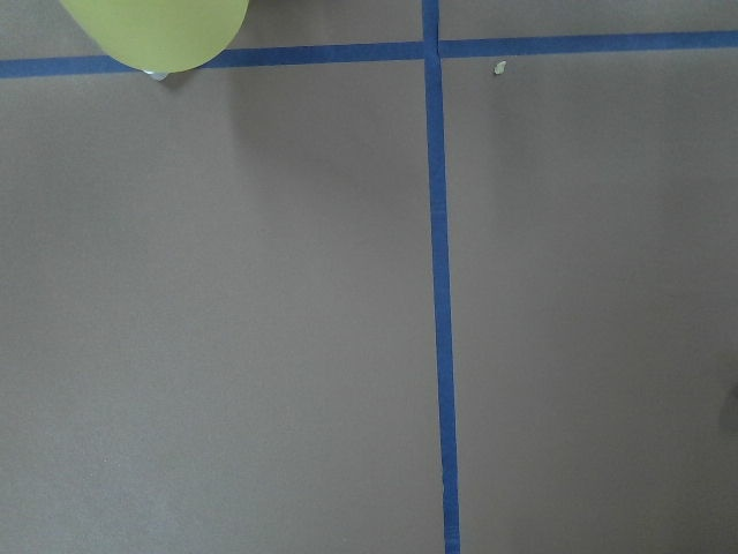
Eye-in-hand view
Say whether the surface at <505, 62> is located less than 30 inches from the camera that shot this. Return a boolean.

True

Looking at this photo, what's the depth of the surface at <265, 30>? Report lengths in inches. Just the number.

11.9

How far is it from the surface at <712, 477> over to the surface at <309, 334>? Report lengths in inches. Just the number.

10.8

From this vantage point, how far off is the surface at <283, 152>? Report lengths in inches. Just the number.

12.2

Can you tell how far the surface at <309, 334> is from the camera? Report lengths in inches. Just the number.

12.7

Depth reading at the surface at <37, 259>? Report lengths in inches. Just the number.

12.2

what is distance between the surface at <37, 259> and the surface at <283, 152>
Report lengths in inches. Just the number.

6.1

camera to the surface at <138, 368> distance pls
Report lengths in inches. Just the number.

12.6

